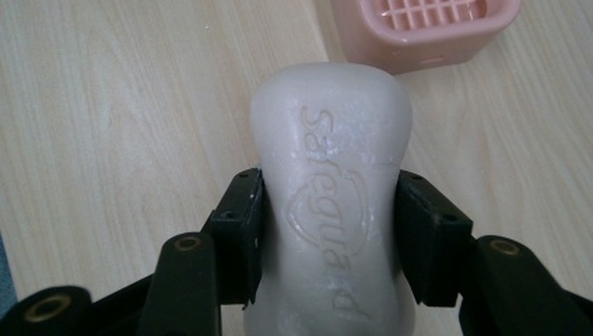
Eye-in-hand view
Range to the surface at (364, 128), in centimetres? 6.9
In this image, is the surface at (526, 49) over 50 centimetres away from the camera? no
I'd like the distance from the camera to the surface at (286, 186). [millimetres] 72
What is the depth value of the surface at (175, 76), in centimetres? 16.6
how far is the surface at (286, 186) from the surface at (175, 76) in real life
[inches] 5.0
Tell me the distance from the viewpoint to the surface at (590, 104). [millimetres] 183
